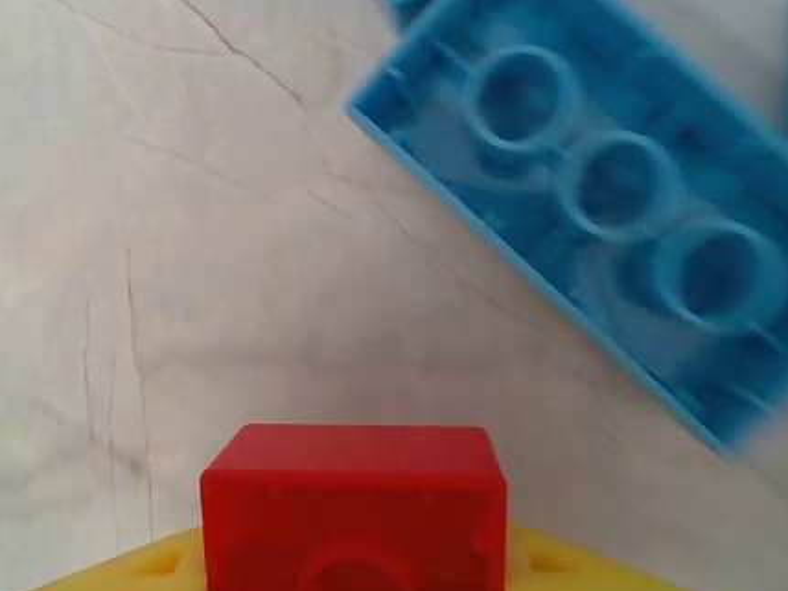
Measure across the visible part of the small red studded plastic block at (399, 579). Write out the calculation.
Real size ≈ 2.9 cm
Edges: (208, 579), (503, 579)
Size in the image = 503 − 208 = 295 px
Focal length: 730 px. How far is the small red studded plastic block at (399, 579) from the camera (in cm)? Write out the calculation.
Distance = focal length × real size / size in the image = 730 × 2.9 / 295 = 7.2 cm
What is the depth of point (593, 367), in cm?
11.0
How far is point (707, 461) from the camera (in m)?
0.108
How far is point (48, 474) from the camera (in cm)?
12.6
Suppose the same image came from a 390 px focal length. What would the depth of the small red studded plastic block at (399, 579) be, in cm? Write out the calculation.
Distance = focal length × real size / size in the image = 390 × 2.9 / 295 = 3.8 cm
